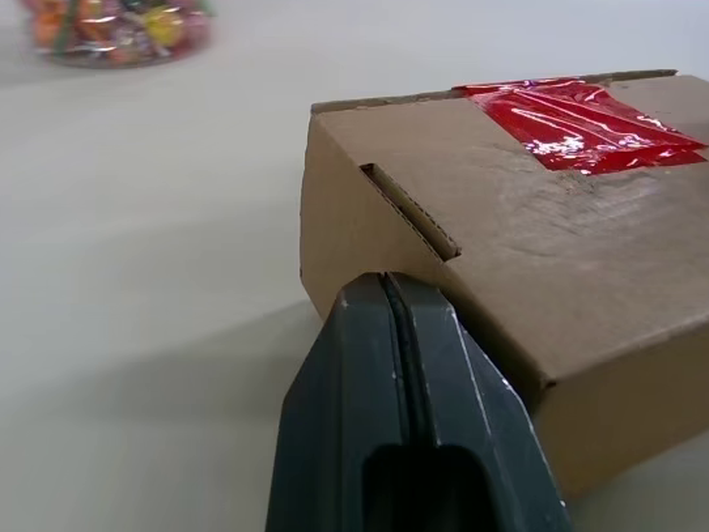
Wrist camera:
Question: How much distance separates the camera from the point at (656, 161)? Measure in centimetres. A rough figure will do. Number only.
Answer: 13

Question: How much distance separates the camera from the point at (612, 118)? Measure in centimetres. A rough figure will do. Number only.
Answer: 15

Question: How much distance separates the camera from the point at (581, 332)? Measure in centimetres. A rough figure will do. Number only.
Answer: 8

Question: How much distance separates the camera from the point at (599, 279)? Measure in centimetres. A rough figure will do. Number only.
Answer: 9

